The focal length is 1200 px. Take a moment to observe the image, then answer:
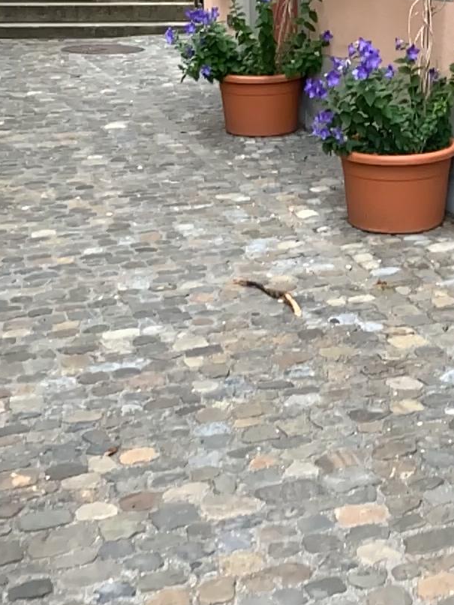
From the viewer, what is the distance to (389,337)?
13.2 feet

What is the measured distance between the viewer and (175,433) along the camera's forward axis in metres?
3.44

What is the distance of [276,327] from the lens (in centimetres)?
416

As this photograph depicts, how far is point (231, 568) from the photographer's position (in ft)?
9.19

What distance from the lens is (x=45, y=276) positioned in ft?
15.4

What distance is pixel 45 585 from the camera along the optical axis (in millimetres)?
2764

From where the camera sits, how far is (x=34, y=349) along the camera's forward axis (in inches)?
159

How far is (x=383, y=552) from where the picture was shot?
2830 millimetres
